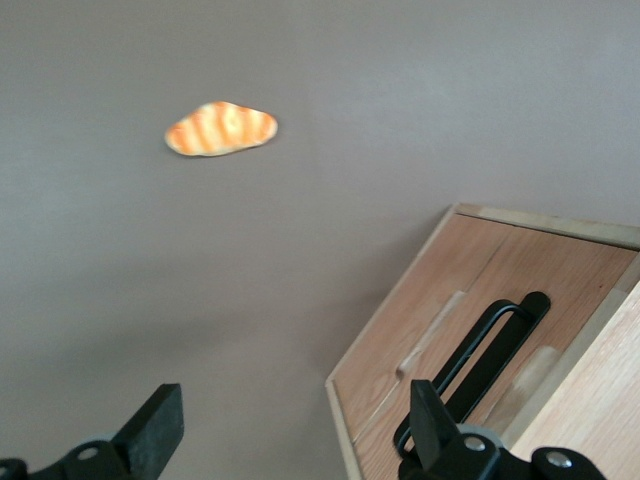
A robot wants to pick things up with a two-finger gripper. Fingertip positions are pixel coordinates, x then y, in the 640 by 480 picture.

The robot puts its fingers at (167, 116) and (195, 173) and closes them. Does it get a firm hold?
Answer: No

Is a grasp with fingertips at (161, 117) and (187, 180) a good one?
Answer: No

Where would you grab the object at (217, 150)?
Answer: [[212, 93], [230, 161]]

